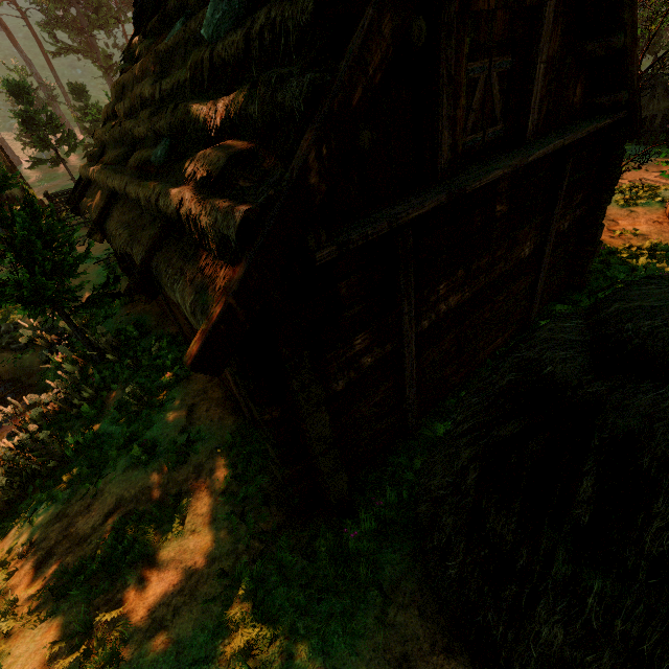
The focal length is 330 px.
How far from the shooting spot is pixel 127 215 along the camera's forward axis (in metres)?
5.63

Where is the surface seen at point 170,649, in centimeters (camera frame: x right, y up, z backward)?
(-172, -331, -352)

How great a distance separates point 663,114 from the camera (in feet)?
53.4

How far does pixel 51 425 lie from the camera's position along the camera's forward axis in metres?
8.93

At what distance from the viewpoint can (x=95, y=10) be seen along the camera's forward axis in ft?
137

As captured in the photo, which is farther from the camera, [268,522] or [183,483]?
[183,483]

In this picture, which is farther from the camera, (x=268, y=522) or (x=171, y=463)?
(x=171, y=463)

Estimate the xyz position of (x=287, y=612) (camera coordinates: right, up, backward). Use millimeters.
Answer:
(-505, -3012, -3631)

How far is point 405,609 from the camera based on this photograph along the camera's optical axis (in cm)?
336

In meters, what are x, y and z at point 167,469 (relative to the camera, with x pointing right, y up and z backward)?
(-2.94, -2.39, -5.90)

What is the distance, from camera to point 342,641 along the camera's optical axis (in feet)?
10.7

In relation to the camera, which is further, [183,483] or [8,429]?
[8,429]

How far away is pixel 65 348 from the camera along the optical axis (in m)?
10.2

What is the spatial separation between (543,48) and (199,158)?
15.6ft

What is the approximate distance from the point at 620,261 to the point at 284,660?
1102 cm

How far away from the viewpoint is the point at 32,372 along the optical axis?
463 inches

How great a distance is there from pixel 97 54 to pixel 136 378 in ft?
199

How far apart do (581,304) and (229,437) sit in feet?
26.6

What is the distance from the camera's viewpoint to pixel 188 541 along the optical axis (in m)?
4.71

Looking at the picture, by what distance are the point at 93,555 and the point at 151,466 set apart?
1441mm

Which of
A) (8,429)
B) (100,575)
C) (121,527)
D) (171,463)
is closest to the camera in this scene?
(100,575)

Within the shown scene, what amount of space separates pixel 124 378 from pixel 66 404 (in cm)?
183

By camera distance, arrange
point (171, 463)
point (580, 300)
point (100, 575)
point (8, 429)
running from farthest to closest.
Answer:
point (8, 429) → point (580, 300) → point (171, 463) → point (100, 575)
